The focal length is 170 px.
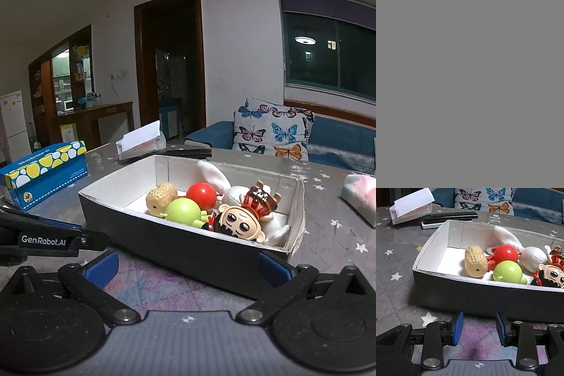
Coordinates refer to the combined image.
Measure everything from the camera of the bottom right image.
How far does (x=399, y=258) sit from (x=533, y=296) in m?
0.282

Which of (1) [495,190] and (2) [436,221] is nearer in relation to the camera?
(2) [436,221]

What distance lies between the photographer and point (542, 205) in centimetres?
171.0

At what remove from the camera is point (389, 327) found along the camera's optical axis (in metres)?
0.213

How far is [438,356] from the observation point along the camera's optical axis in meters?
0.066

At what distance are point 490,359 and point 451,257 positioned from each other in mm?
226

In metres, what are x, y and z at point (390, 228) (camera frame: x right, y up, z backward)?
(-0.251, 0.164, -0.451)

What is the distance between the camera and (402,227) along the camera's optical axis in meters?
0.457

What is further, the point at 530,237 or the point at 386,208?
the point at 386,208

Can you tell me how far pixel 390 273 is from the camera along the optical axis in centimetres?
29.9

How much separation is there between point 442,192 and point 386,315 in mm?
1443

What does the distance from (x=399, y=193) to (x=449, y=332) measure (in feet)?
11.960

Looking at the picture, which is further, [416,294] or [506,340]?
[416,294]

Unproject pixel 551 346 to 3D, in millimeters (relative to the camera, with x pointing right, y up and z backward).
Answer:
(44, -36, -78)

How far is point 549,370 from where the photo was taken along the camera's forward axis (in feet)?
0.174

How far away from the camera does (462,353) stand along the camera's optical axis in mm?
199

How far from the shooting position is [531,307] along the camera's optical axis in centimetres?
21.6
